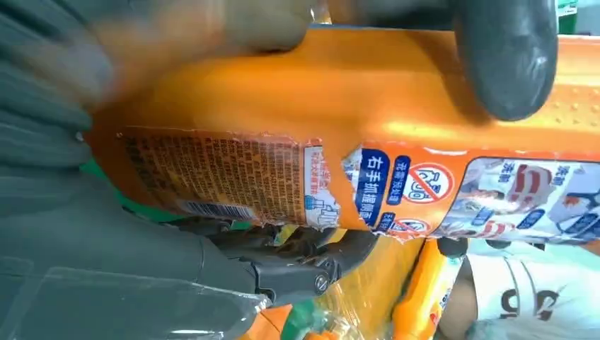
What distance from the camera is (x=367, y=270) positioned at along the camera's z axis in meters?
0.420

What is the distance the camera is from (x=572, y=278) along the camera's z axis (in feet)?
1.976

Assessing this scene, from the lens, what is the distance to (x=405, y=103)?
0.273ft

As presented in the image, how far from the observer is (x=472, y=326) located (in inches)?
26.19

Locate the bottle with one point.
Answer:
[354,99]

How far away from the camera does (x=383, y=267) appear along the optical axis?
18.34 inches

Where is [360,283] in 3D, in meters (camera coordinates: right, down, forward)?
(0.080, 0.148, 0.406)

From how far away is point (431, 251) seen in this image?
1.889 feet

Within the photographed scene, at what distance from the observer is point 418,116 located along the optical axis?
0.083 meters

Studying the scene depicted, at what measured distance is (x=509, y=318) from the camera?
0.628m
